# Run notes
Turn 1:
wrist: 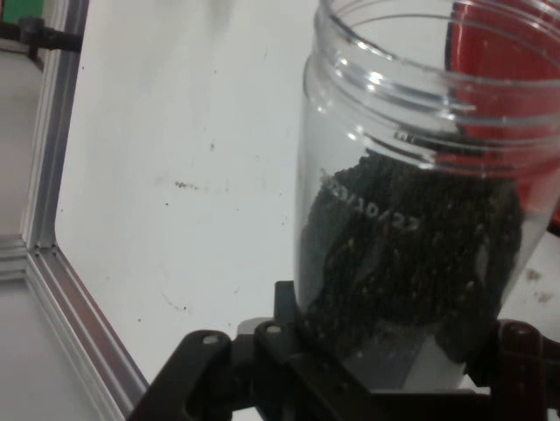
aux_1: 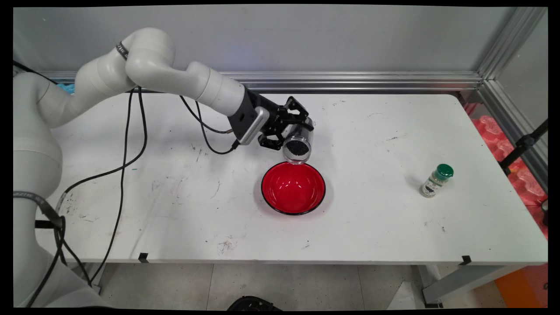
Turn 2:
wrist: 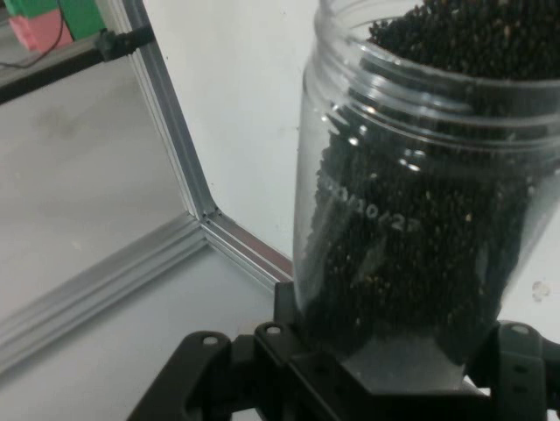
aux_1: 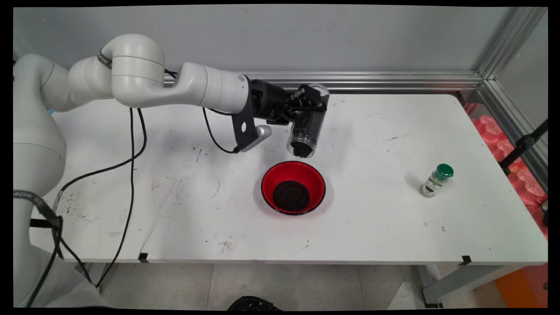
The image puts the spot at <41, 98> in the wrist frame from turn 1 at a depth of 89.1 cm.
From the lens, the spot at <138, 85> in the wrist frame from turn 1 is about 55.0 cm away.
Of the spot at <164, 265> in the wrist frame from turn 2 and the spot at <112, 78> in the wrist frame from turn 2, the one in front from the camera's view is the spot at <164, 265> in the wrist frame from turn 2.
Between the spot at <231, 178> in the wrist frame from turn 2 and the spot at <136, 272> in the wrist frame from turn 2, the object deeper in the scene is the spot at <136, 272> in the wrist frame from turn 2.
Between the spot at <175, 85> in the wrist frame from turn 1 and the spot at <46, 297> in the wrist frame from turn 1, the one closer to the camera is the spot at <175, 85> in the wrist frame from turn 1.
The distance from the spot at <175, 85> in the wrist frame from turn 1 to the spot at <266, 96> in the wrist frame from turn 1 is 13.5 cm.
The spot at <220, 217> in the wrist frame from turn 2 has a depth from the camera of 106.4 cm.
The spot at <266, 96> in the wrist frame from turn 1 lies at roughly 39.9 cm from the camera.
